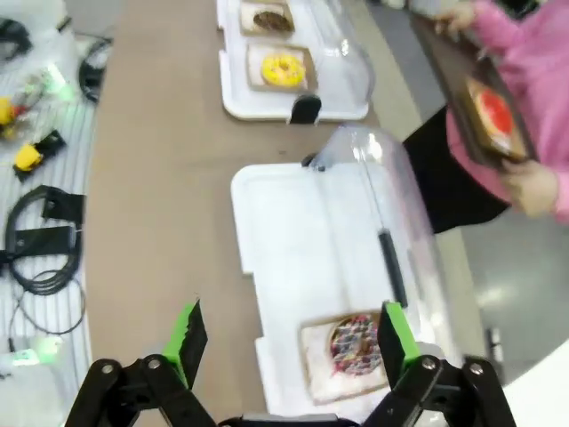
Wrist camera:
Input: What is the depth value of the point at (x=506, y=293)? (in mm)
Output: Approximately 1748 millimeters
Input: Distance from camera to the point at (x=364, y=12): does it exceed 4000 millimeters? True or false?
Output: False
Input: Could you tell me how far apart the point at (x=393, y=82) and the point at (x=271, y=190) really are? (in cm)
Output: Approximately 195.5 centimeters
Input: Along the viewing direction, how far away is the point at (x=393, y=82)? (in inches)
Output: Approximately 81.3 inches
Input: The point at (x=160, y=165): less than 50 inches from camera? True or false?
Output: True
